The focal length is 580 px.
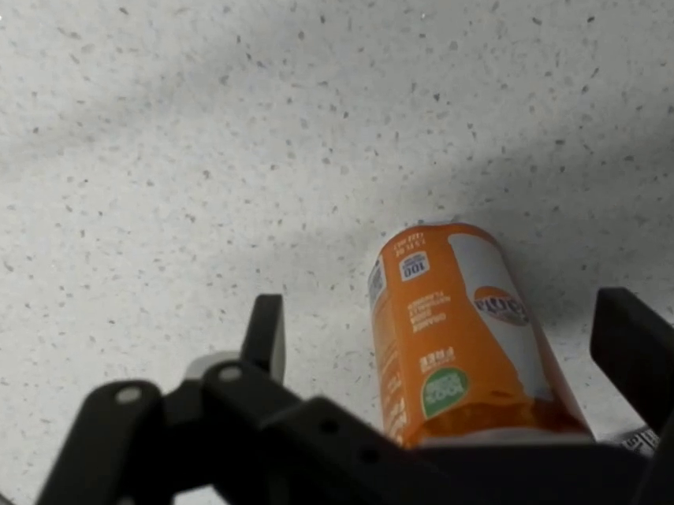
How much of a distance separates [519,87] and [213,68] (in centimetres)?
10.5

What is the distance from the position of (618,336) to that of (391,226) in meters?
0.101

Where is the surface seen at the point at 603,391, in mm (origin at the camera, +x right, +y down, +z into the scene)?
(128, 67, 279)

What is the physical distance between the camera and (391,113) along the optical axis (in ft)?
0.668

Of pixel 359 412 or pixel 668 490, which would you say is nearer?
pixel 668 490

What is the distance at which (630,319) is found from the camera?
0.140m

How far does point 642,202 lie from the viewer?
0.225 meters

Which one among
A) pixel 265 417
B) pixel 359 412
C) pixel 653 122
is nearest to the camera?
pixel 265 417

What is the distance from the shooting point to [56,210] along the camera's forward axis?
8.69 inches

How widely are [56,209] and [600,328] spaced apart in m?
0.194

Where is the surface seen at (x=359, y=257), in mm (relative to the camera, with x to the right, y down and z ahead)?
(9, 2, 235)

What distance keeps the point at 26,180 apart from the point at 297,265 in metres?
0.108

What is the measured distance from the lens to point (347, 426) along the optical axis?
0.291 feet

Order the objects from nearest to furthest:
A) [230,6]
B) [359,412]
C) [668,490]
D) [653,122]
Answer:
1. [668,490]
2. [230,6]
3. [653,122]
4. [359,412]

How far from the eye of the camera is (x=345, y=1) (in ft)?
0.603

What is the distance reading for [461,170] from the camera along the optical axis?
8.50 inches

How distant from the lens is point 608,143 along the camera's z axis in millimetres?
212

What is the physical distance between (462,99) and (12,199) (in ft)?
0.563

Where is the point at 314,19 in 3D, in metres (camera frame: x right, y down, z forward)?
(-0.008, -0.076, 0.186)

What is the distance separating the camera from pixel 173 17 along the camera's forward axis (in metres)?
0.185

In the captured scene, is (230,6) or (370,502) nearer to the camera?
(370,502)

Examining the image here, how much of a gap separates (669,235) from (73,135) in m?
0.232

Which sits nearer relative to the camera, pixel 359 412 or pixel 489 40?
pixel 489 40
